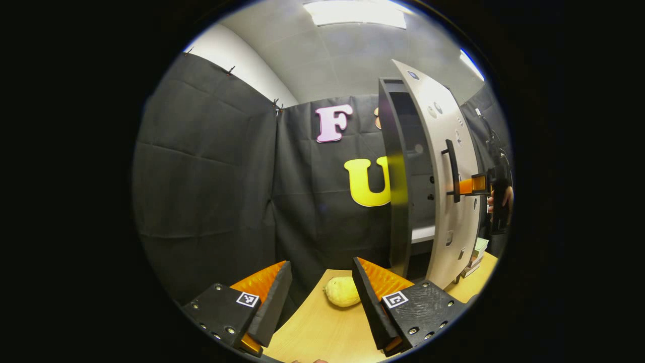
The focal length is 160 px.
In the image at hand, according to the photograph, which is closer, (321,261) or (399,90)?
(399,90)

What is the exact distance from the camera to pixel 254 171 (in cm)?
98.0

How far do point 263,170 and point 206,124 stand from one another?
1.733ft

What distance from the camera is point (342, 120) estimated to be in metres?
1.041

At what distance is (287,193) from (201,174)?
1.877ft

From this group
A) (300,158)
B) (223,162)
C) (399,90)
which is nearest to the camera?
(399,90)

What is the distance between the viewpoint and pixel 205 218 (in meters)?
0.621

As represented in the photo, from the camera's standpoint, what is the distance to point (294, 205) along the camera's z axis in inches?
40.22

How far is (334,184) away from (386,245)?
0.550m

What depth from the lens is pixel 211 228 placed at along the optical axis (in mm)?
640

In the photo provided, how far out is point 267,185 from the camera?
106.3cm

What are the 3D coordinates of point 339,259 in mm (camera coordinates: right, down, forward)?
(121, 546, 917)

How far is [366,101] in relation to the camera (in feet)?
3.367

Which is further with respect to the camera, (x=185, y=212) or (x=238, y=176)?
(x=238, y=176)

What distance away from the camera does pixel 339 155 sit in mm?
1007

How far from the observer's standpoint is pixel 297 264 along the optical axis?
0.965 meters

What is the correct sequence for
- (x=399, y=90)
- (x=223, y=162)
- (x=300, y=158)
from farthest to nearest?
(x=300, y=158) > (x=223, y=162) > (x=399, y=90)

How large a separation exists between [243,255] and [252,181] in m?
0.520

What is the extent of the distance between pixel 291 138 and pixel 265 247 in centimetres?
89.5

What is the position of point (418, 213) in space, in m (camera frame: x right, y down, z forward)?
(0.517, 0.177, 0.721)

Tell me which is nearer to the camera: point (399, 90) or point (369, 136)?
point (399, 90)

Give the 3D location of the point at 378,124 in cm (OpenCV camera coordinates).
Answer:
(39.1, -45.9, 96.9)

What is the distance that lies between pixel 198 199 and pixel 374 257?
106.5cm
